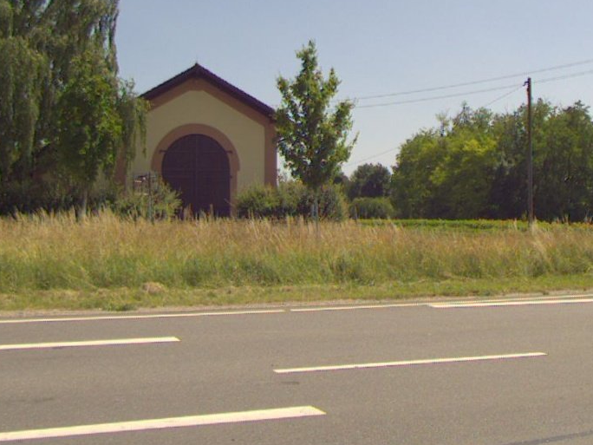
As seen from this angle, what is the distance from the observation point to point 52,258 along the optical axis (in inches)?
578

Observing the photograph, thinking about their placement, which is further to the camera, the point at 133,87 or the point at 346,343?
the point at 133,87

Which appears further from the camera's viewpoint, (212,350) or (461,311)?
(461,311)

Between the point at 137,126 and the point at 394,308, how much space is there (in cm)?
2811

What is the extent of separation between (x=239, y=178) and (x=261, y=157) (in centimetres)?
158

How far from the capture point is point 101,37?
37.5 m

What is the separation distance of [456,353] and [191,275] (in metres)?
8.00

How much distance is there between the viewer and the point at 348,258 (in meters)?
17.0

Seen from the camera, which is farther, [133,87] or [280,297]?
[133,87]

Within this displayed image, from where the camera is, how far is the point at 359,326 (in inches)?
393

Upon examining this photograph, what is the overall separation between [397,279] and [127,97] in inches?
930

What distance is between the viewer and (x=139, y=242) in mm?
18417

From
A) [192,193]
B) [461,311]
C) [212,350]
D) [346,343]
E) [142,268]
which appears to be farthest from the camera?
[192,193]

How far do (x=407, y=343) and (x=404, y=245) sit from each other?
8.98m

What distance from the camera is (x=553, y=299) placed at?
510 inches

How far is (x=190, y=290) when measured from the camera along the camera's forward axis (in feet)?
44.5

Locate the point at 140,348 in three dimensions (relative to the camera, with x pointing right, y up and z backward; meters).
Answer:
(-1.53, -1.18, -8.42)

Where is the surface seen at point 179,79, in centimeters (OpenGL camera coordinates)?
(-619, 720, -4459)

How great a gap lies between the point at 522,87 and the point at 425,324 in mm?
25322

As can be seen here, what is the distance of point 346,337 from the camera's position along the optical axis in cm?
914

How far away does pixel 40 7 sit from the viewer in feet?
127

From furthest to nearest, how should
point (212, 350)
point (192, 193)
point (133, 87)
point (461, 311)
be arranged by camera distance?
point (192, 193)
point (133, 87)
point (461, 311)
point (212, 350)

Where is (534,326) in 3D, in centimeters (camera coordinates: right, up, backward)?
(285, -120, -1024)
